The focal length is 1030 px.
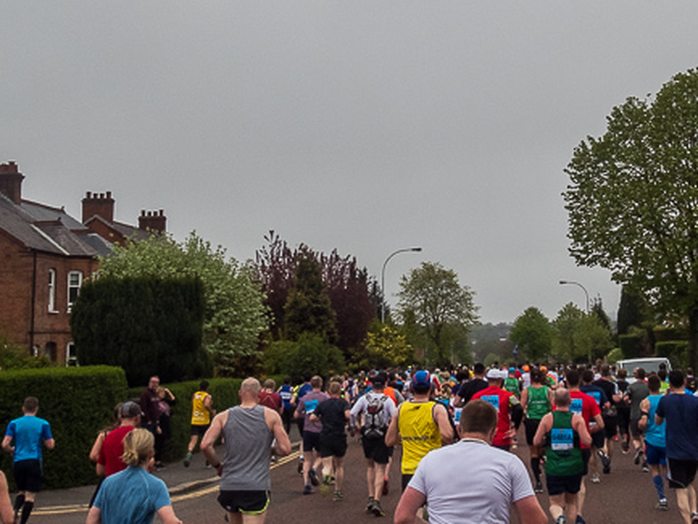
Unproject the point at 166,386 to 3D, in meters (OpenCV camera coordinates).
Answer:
(-4.48, 3.06, 26.80)

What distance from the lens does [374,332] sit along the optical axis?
5878 centimetres

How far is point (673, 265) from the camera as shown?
40860 millimetres

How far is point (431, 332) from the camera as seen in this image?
79457 millimetres

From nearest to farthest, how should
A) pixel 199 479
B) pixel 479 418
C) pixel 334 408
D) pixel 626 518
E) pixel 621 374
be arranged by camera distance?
1. pixel 479 418
2. pixel 626 518
3. pixel 334 408
4. pixel 199 479
5. pixel 621 374

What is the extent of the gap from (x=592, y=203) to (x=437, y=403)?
110ft

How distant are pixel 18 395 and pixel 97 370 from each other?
1.72 m

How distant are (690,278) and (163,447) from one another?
83.3 ft

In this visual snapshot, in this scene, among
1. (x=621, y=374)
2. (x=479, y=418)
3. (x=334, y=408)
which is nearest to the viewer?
(x=479, y=418)

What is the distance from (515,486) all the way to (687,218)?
3777 centimetres

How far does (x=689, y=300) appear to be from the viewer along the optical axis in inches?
1598

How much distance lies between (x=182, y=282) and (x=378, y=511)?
1495cm

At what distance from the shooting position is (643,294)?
1642 inches

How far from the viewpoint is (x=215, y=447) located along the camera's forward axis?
9118 mm

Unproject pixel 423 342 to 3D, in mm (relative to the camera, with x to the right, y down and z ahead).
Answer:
(5565, 5864, 76120)

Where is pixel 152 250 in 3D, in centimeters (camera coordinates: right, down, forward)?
(-735, -49, 4022)

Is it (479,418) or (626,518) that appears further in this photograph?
(626,518)

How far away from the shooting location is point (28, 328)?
44.5m

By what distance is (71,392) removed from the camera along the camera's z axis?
67.4 ft

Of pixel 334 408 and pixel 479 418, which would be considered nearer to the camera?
pixel 479 418

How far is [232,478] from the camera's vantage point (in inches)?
348

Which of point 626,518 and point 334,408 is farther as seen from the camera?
point 334,408

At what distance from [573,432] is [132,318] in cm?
1858
